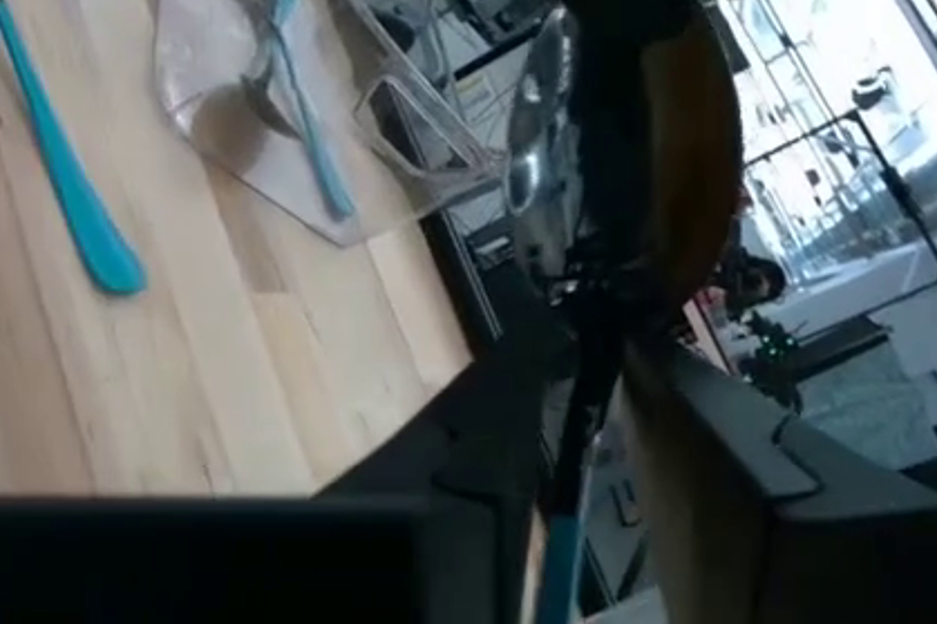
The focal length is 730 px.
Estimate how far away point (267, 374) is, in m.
0.302
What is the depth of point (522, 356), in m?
0.091
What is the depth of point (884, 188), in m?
3.690
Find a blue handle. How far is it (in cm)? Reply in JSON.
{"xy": [108, 258], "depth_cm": 24.8}
